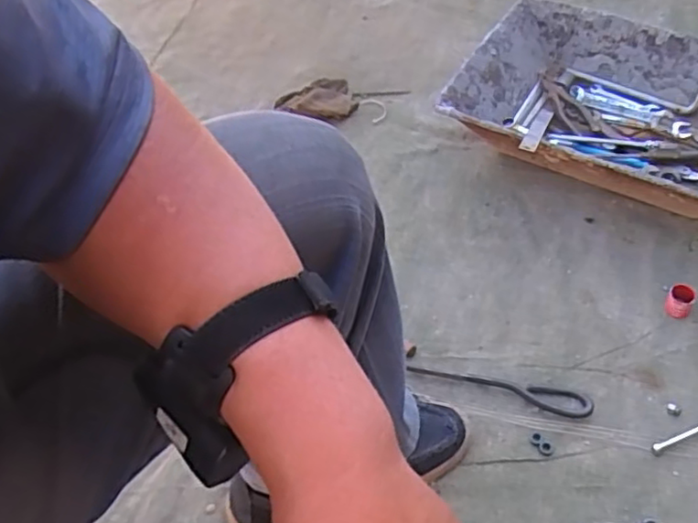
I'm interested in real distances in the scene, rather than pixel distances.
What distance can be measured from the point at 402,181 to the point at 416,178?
2.2 cm

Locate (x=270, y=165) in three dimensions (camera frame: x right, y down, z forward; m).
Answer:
(-0.040, -0.055, 0.370)

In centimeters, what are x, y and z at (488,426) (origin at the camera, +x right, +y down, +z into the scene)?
(17.1, 19.6, 73.5)

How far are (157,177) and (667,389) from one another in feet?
2.089

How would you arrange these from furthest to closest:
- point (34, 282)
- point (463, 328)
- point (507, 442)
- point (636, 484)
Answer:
point (463, 328)
point (507, 442)
point (636, 484)
point (34, 282)

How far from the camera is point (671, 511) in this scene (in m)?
0.628

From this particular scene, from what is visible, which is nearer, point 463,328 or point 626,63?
point 463,328

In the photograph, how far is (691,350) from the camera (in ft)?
2.339

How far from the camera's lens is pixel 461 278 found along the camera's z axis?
2.809 feet

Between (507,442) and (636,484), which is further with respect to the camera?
(507,442)

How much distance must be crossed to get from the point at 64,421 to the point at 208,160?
17.9 cm

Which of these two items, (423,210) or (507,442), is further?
(423,210)

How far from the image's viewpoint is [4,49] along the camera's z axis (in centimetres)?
24.3

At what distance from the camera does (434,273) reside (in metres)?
0.872

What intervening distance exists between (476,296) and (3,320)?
56.9cm

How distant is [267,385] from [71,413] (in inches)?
6.82

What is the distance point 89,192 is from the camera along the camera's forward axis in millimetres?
300

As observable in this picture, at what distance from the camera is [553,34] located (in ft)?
3.259

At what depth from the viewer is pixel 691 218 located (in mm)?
807

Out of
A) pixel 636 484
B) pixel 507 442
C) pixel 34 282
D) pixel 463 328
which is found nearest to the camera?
pixel 34 282

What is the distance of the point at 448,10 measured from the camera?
1.200 m

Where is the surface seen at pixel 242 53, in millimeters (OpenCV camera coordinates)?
(-193, -412, 1293)

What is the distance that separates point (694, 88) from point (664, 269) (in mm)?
313
